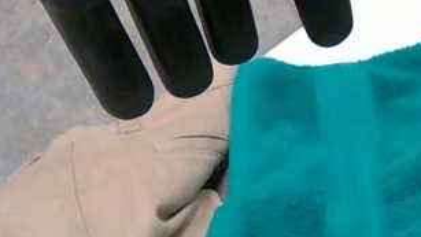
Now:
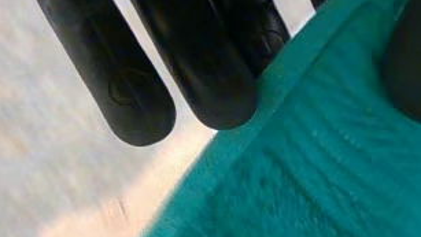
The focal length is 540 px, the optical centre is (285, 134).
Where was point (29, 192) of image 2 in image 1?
[46, 120]
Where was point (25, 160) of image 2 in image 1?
[47, 87]
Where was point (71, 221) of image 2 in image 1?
[86, 129]
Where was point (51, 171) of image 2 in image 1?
[70, 102]
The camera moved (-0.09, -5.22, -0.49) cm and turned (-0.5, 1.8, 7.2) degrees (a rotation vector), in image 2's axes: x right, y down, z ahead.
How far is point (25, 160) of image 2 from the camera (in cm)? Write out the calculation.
Same point in image 1: (47, 87)
Lens distortion: small
With the camera's turn undone = (47, 87) rotated by (0.5, -1.8, -7.2) degrees = (22, 113)
Parallax in y = 113 - 160 = -47 px
Pixels from centre = 113 - 134 = -21 px
Depth = (focal length * move down - pixels from centre * move ahead) / parallax = (540 * (-5.22) - (-21) * (-0.49)) / (-47) = (-2818.8 - 10.29) / (-47) = -2829.09 / (-47) = 60.2 cm
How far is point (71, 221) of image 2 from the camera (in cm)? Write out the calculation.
Same point in image 1: (86, 129)
Lens distortion: small
With the camera's turn undone = (86, 129) rotated by (0.5, -1.8, -7.2) degrees = (67, 151)
Parallax in y = 151 - 221 = -70 px
Pixels from centre = 151 - 134 = 17 px
Depth = (focal length * move down - pixels from centre * move ahead) / parallax = (540 * (-5.22) - 17 * (-0.49)) / (-70) = (-2818.8 - (-8.33)) / (-70) = -2810.47 / (-70) = 40.1 cm
